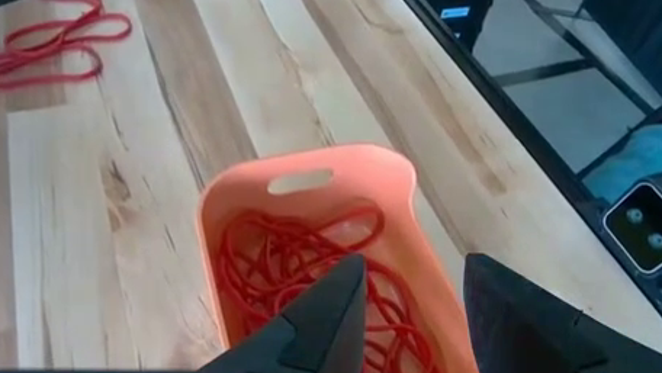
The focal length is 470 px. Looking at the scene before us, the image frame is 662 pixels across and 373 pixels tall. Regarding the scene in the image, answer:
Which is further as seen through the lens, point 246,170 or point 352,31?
point 352,31

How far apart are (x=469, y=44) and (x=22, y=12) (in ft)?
1.765

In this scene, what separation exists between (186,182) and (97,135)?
65 mm

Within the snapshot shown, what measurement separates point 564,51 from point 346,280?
7.028 feet

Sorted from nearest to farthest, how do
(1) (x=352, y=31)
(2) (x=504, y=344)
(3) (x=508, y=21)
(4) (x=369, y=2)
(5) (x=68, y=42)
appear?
(2) (x=504, y=344), (5) (x=68, y=42), (1) (x=352, y=31), (4) (x=369, y=2), (3) (x=508, y=21)

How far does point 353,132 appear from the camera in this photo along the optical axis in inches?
12.65

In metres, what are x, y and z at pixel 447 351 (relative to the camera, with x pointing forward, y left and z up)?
(0.216, -0.055, -0.078)

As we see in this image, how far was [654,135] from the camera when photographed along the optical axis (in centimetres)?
48.6

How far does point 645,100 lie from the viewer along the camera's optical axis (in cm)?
174.9

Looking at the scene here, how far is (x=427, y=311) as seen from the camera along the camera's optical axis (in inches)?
9.01

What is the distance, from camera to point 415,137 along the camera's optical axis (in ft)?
1.063

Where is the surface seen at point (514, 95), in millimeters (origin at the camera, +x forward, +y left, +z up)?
(1678, -678, 337)

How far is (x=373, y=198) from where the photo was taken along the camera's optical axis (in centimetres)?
25.2

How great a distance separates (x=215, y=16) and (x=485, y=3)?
410 mm

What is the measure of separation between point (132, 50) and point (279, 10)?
12.0 centimetres

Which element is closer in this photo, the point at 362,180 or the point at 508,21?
the point at 362,180

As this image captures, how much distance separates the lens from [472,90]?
0.363 meters

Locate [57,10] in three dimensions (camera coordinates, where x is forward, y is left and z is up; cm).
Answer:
(36.8, 20.0, 12.9)

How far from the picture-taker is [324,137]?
316 millimetres

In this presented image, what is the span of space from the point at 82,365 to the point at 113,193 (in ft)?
0.311

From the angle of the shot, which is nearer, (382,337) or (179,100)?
(382,337)

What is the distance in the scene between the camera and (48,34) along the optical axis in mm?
351

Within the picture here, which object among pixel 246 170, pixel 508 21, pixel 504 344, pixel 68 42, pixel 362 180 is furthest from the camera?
pixel 508 21
